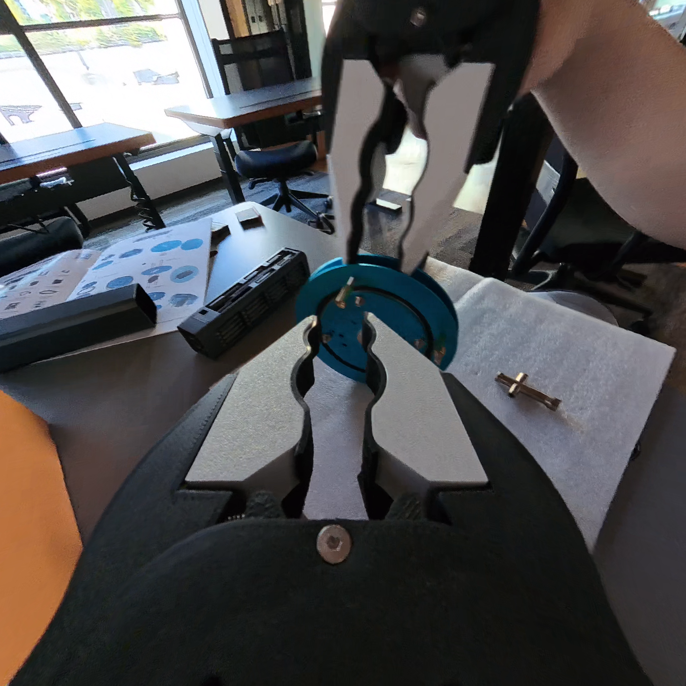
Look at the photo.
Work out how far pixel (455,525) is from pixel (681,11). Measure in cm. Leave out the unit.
672.7
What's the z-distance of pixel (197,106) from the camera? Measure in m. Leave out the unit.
1.395
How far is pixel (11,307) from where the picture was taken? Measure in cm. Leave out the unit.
39.7
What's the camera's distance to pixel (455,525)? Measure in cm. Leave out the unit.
5.6
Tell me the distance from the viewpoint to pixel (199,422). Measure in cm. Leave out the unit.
7.8
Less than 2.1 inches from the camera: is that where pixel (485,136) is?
nope
